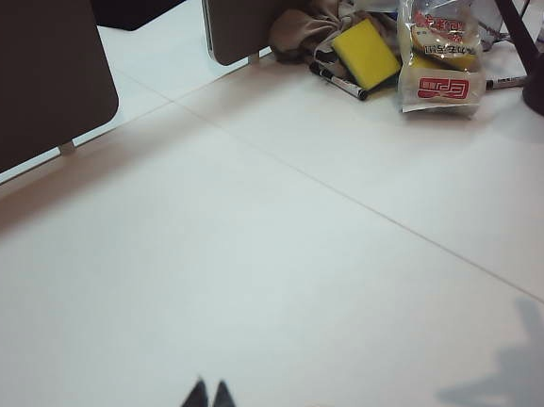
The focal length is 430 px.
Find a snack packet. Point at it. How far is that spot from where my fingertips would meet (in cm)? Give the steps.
Where the fingertips would meet: pixel (210, 398), depth ≈ 9.5 cm
Snack packet: pixel (440, 56), depth ≈ 63.9 cm
Ahead = object depth − fingertip depth = 63.9 − 9.5 = 54.4 cm
Right of the fingertips ≈ 28.9 cm
Down from the fingertips ≈ -29.2 cm
Distance = √(ahead² + right² + down²) = √(54.4² + 28.9² + (-29.2)²) = 68.2 cm
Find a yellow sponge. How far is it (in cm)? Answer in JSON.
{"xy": [367, 52], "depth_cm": 72.5}
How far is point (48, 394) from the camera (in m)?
0.395
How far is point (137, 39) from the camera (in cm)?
99.8
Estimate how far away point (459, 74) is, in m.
0.631
